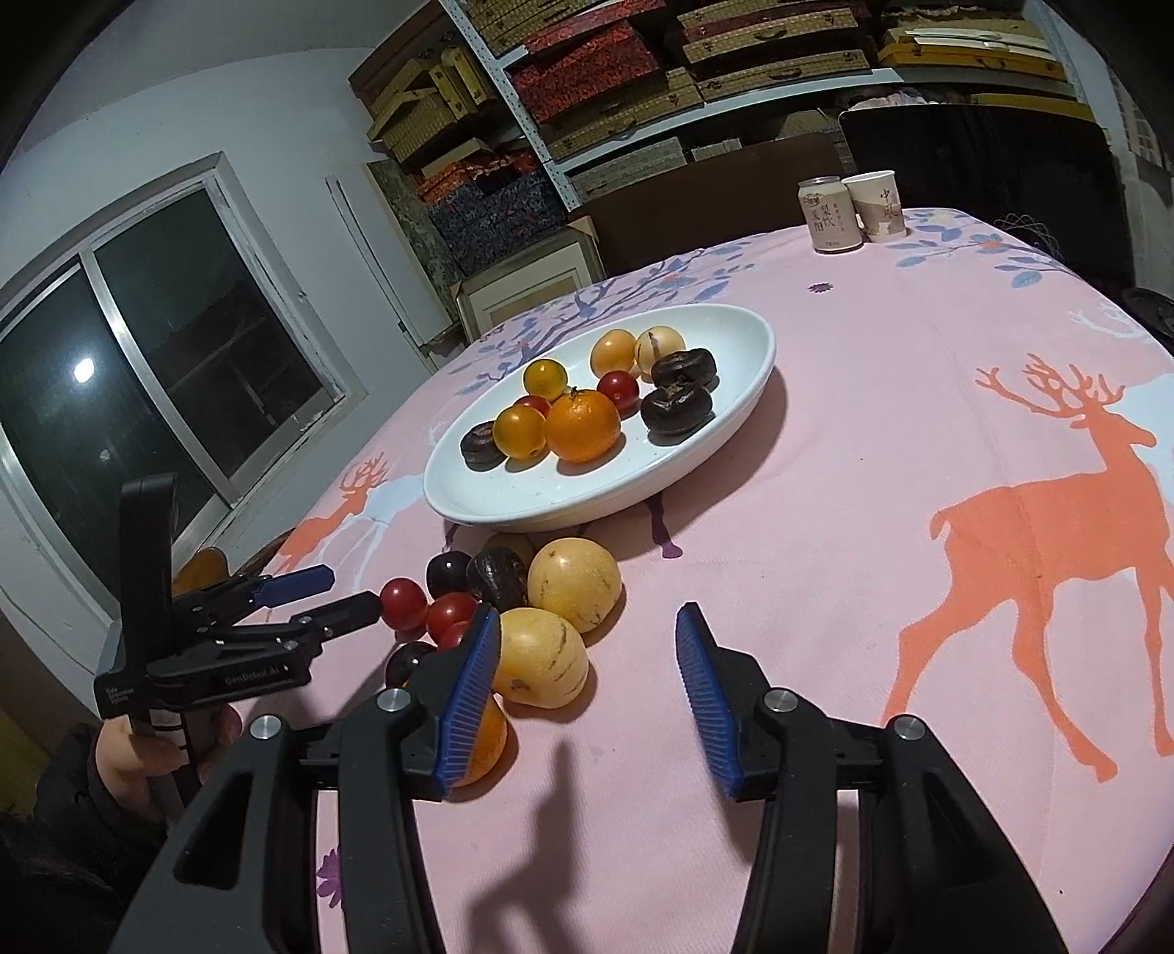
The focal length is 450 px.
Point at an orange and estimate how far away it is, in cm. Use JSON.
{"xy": [585, 419], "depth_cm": 25.6}
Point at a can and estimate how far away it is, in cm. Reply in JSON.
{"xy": [825, 200], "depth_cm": 37.7}
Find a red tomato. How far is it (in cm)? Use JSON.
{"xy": [405, 604], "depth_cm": 21.9}
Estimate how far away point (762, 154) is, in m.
0.943
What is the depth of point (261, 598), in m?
0.229
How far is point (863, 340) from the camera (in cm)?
25.9
